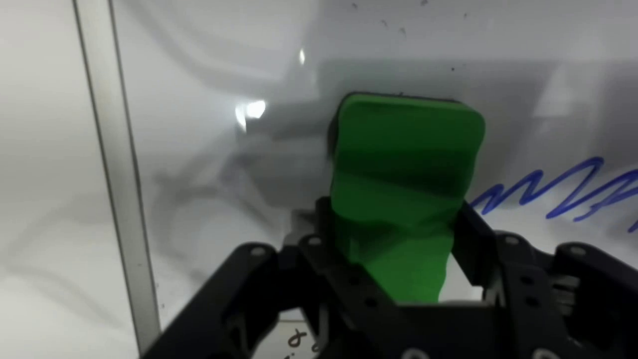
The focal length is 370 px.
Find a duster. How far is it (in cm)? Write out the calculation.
Pixel: (406, 175)
Edge pixels: (332, 175), (459, 210)
Span in pixels = sqrt((459 - 332)**2 + (210 - 175)**2) = 132 px
True span ~ 5.4 cm
Depth = focal length * true span / span in pixels = 370 * 5.4 / 132 = 15.1 cm
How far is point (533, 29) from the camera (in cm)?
14.2
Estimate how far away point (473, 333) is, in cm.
8.6
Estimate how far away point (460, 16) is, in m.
0.139
